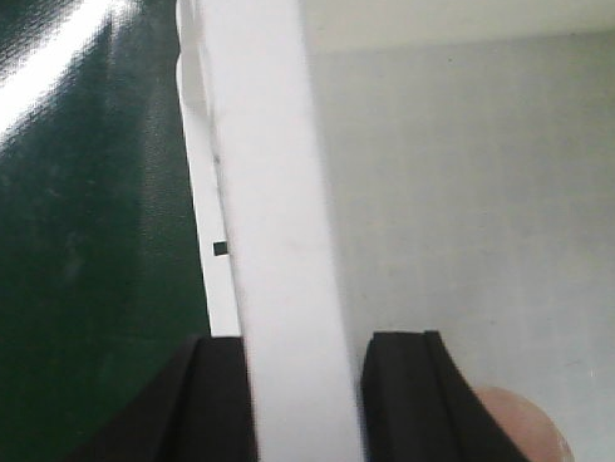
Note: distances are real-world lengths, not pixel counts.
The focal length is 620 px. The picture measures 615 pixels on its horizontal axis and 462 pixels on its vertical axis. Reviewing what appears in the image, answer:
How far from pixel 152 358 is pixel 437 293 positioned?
0.517 feet

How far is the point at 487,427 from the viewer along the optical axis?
0.279 ft

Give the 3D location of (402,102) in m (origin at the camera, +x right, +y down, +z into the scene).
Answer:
(0.050, -0.068, 0.325)

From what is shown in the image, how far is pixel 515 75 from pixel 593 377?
16.8 cm

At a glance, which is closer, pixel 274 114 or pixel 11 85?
pixel 274 114

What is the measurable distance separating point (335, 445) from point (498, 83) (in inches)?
11.51

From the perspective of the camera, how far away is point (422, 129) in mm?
327

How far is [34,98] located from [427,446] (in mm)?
344

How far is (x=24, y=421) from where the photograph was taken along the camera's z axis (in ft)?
1.056

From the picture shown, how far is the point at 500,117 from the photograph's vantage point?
33.7 cm

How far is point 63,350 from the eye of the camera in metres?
0.334

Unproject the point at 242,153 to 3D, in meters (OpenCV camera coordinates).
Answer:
(-0.010, -0.012, 0.093)

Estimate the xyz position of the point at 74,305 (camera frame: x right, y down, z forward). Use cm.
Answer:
(-12.6, 4.0, 33.9)

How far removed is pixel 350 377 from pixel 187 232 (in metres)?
0.280

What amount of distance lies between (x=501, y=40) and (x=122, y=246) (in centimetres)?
23.7

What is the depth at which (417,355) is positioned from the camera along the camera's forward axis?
9.8cm

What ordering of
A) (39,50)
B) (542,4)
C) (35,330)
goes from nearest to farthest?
1. (542,4)
2. (35,330)
3. (39,50)

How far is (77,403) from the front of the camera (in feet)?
1.079

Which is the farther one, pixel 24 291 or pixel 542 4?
pixel 24 291

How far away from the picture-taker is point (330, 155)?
318mm

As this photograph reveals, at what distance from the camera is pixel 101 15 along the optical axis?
1.233 feet

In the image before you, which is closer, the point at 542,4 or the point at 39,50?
the point at 542,4

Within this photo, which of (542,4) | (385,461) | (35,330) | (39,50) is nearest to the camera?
(385,461)
